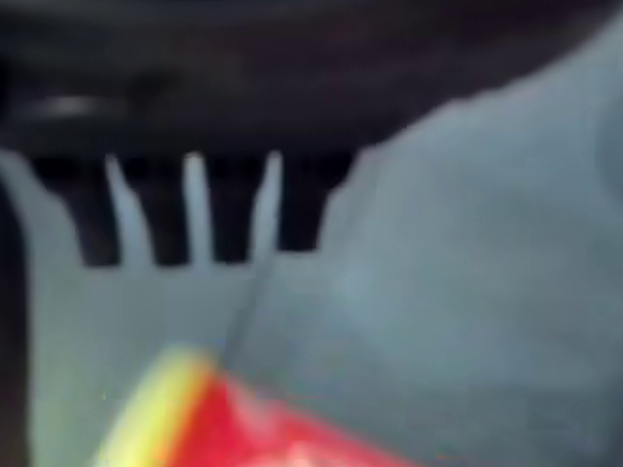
**Question:** So which is further, pixel x=377, y=123 or pixel x=462, y=439?
**Answer:** pixel x=462, y=439

**Question:** With pixel x=264, y=44 as zero, what's the depth of pixel x=469, y=245 in meters? Round it.
**Answer:** 0.24m

**Question:** How far is pixel x=473, y=309 from me, looking through this camera in meters? Round it.
**Answer:** 0.29m

**Question:** For this image, is pixel x=563, y=304 less than 0.5m away from the camera? Answer yes or no.
**Answer:** yes

